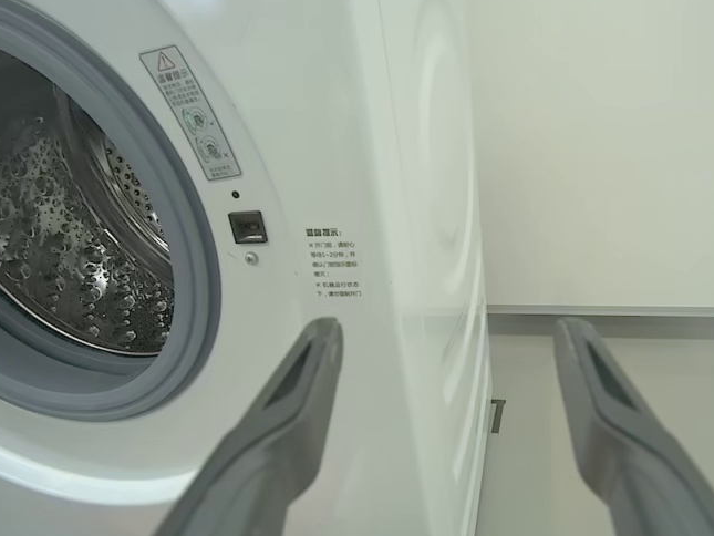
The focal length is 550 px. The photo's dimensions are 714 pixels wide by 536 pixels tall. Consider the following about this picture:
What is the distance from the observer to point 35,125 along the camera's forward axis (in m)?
0.762

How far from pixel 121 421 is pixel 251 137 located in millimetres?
283

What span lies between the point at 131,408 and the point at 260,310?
0.517ft

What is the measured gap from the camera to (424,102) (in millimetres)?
420

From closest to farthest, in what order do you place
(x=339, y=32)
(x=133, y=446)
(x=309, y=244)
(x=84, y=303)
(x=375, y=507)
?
(x=339, y=32), (x=309, y=244), (x=375, y=507), (x=133, y=446), (x=84, y=303)

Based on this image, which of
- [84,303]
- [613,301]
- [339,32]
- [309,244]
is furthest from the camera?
[613,301]

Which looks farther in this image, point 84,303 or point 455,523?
point 84,303

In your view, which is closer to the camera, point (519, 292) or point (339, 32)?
point (339, 32)

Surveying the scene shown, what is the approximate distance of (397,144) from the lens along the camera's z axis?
0.344 m

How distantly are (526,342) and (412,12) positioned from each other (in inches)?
29.66

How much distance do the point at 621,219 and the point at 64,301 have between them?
2.672 ft

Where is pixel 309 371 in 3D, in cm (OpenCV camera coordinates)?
(-0.9, 1.8, 9.6)

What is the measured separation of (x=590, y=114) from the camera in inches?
32.42

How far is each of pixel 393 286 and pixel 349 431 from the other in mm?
118

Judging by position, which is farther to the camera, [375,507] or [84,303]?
[84,303]

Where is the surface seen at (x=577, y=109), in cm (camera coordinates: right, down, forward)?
(33.7, -24.7, 82.7)

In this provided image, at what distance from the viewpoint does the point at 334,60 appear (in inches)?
11.45

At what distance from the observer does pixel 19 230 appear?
0.688 metres

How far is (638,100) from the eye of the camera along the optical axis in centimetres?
79.6

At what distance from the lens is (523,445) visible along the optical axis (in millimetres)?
766

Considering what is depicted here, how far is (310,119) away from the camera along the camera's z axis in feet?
0.997

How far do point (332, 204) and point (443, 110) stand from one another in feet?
0.733

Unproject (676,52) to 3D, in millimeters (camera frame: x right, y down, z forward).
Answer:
(458, -314, 758)
